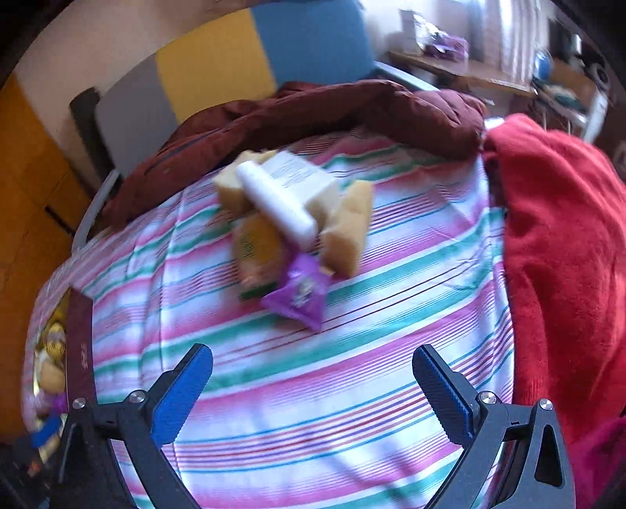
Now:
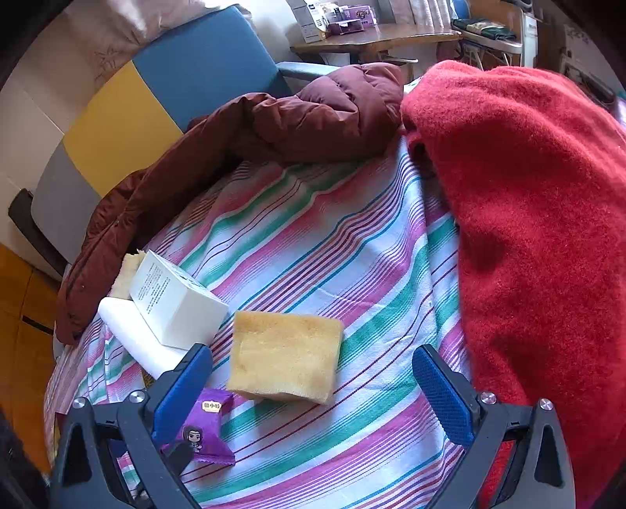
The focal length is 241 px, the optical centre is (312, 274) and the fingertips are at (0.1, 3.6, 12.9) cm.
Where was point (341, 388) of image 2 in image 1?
[427, 281]
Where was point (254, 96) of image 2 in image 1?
[396, 85]
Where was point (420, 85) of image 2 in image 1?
[505, 125]
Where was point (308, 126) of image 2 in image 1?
[432, 121]
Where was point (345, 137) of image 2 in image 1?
[450, 138]
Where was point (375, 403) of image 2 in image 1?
[448, 296]
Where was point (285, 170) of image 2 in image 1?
[394, 144]
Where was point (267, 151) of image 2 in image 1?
[389, 126]
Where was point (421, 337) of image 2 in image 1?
[482, 259]
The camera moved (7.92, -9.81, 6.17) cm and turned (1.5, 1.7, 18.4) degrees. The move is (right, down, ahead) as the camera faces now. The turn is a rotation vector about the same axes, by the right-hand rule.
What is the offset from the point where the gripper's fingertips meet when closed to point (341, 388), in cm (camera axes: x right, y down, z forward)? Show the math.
Match in image 1: (427, 281)
Lens distortion: too large to triangulate
Estimated depth ≈ 14.9 cm
Right of the camera ≈ 2.0 cm
Down from the camera ≈ 7.7 cm
From the fingertips = (right, down, depth) - fingertips = (2.0, 7.7, 14.9) - (0.1, 3.6, 12.9) = (1.9, 4.1, 2.0) cm
Is that point where the fingertips would close? no
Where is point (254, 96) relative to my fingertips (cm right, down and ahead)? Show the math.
Match in image 1: (396, 85)
Lens distortion: too large to triangulate
Estimated depth ≈ 18.7 cm
Right of the camera ≈ -5.7 cm
Down from the camera ≈ -17.8 cm
From the fingertips = (right, down, depth) - fingertips = (-5.7, -17.8, 18.7) - (0.1, 3.6, 12.9) = (-5.8, -21.4, 5.8) cm
Is that point where the fingertips would close? no
